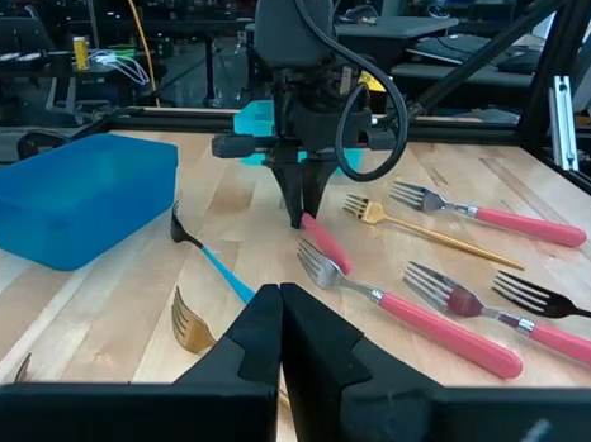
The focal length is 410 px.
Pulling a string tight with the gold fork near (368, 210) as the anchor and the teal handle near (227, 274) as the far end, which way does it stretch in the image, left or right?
left
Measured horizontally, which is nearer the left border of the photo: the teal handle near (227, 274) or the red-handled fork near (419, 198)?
the teal handle
